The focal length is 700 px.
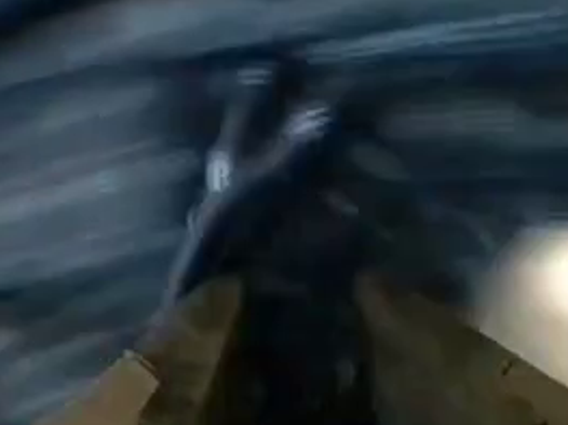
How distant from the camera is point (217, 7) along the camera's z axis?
0.393 feet

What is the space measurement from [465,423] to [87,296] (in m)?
0.07

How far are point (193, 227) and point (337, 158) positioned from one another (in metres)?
0.03

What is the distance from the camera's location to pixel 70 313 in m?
0.12

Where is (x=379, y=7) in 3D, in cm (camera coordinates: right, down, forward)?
(1.6, -3.4, 11.7)

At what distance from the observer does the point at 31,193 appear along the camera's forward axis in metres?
0.12

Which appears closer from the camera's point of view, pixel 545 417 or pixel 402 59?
pixel 545 417

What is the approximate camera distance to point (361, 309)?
101 millimetres

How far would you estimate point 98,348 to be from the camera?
0.12 meters

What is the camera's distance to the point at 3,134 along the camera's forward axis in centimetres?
12.3

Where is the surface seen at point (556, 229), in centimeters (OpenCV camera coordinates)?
(4.3, 0.3, 11.3)

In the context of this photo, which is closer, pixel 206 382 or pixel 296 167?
pixel 206 382

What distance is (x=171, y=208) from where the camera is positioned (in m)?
0.12

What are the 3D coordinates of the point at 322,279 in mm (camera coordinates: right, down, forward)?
(6, 11, 114)

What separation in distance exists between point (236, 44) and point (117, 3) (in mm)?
23

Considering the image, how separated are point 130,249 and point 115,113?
0.080 feet

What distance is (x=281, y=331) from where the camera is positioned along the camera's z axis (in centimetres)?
11.3

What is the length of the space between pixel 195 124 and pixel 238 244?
23 mm

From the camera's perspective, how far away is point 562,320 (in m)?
0.11

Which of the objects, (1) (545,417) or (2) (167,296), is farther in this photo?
(2) (167,296)
